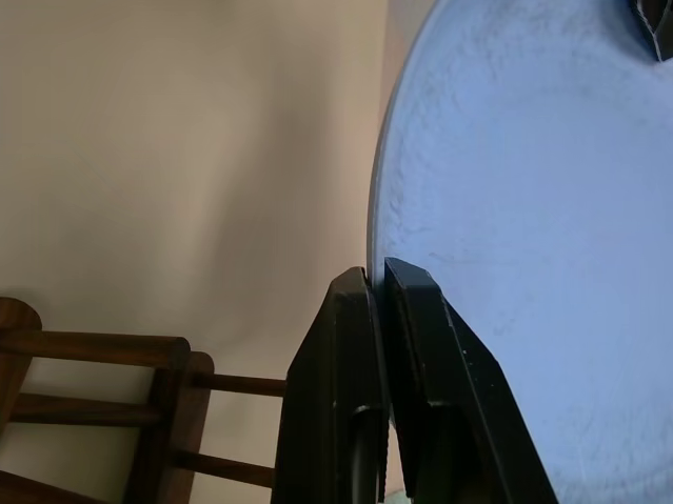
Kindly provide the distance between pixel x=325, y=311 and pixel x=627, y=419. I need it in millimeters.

121

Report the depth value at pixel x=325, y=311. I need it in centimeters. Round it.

7

